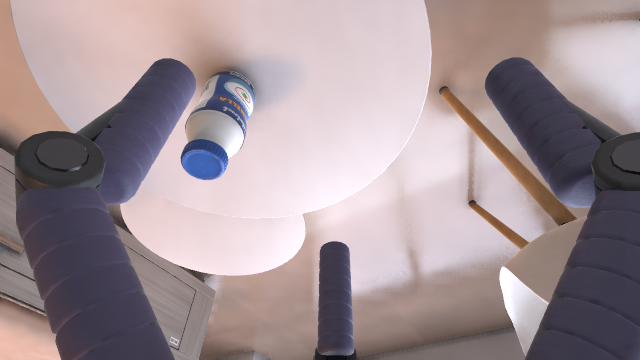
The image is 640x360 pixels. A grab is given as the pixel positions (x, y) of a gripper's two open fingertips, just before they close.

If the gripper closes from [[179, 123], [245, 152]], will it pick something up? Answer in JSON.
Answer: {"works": true}

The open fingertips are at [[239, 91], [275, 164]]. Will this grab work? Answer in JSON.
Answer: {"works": false, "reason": "misses"}

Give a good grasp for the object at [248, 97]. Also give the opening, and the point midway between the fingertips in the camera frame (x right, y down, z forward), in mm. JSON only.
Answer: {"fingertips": [[166, 141], [257, 129]], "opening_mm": 75, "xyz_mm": [-85, -35, 282]}

